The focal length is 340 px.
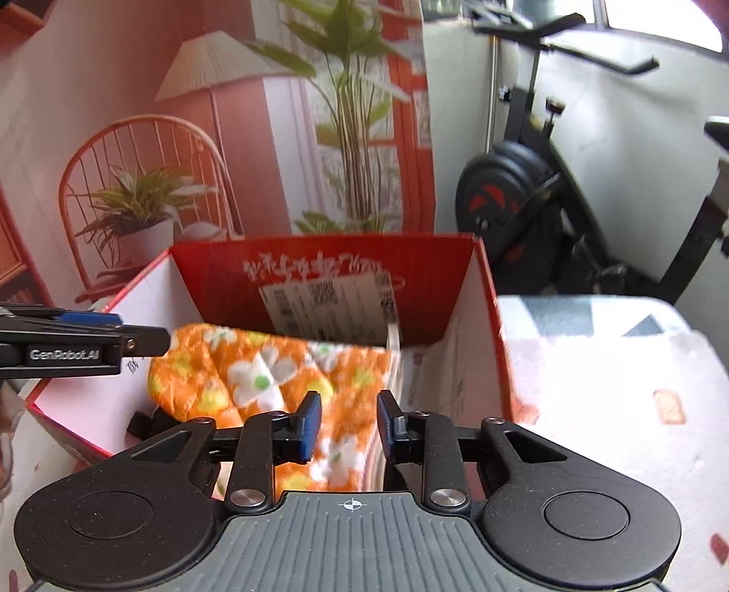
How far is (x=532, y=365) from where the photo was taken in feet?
1.00

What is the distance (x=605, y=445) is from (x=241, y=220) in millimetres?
766

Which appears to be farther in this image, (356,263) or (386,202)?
(386,202)

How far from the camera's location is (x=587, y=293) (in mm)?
555

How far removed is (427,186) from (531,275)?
419 millimetres

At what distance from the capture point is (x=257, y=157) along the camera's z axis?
66.0cm

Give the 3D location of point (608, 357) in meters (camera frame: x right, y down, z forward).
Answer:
(0.284, 0.042, 0.292)

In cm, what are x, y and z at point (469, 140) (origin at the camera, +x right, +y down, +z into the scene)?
(46.4, -67.8, 112.1)

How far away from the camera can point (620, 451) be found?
20.6cm

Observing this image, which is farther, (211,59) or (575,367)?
(211,59)

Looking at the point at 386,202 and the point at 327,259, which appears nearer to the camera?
the point at 327,259

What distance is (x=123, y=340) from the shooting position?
156mm

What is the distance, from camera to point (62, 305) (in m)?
0.64

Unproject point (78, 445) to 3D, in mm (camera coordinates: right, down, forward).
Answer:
(-148, 70, 134)

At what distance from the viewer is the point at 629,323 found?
0.33m

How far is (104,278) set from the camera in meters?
0.67

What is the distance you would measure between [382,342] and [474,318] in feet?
0.38

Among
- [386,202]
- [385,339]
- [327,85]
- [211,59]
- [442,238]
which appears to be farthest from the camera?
[386,202]

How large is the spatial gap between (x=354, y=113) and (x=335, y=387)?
0.66 m

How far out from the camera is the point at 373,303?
1.002 ft

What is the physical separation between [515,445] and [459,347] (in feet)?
0.56

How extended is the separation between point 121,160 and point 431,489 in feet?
2.56

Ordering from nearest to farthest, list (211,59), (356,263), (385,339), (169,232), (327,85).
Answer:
(356,263), (385,339), (211,59), (327,85), (169,232)
